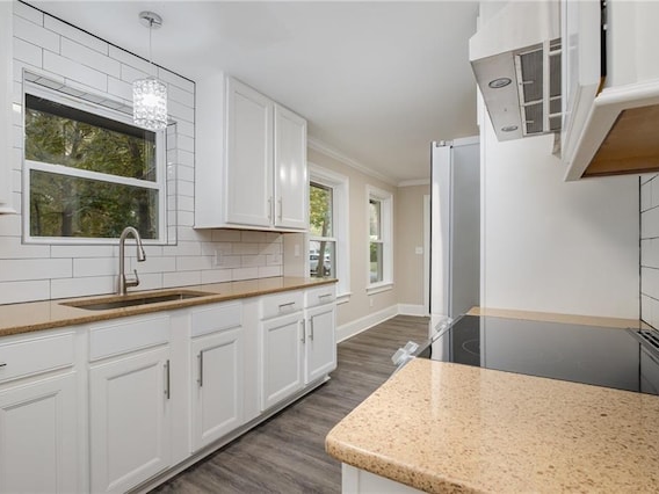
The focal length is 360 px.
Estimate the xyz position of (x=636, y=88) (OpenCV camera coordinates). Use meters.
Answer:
(0.30, -0.16, 0.37)

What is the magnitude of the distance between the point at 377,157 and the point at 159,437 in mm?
3847

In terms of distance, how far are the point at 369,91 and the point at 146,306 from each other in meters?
2.11

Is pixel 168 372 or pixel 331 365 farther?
pixel 331 365

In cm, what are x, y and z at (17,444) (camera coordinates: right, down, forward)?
(-107, 68, 117)

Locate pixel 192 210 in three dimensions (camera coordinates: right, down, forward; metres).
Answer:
(-0.97, -0.26, 2.46)

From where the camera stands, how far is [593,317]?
147 centimetres

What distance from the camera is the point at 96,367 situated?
1391 millimetres

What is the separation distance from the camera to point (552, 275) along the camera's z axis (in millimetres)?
1556

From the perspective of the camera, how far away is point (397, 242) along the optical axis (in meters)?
6.18

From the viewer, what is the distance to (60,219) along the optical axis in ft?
5.99

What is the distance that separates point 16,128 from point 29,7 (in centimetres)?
59

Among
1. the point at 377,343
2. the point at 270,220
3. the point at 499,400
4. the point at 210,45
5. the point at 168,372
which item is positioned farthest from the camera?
the point at 377,343

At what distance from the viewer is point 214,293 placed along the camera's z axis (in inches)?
82.0

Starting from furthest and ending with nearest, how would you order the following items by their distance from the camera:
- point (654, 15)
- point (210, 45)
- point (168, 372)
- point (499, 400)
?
point (210, 45), point (168, 372), point (499, 400), point (654, 15)

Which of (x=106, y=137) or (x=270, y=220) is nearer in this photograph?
(x=106, y=137)

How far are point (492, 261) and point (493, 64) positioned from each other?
1079 mm

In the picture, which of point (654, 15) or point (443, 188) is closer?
point (654, 15)

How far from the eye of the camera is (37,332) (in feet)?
3.97

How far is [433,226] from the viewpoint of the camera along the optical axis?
6.91 feet

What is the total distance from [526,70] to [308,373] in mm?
2395

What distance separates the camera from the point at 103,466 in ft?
4.64

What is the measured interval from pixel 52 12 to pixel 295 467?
8.60ft
